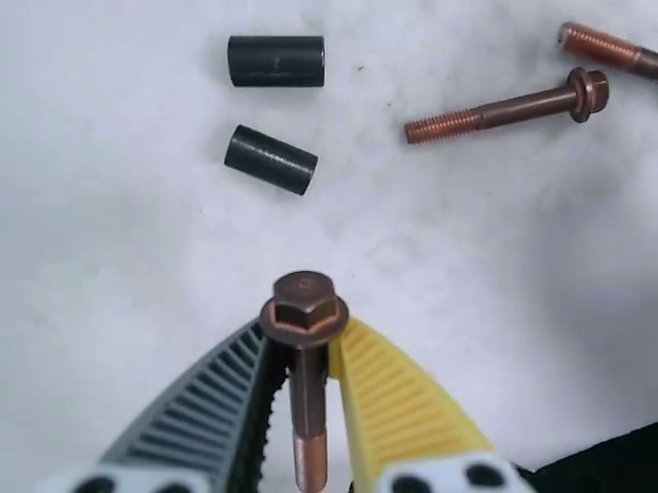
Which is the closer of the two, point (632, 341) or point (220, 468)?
point (220, 468)
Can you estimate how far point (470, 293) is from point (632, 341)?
0.088 m
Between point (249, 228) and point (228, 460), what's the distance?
0.143 m
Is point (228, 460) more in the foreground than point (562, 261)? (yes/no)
yes
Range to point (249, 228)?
0.213 m
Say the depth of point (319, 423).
0.132 m
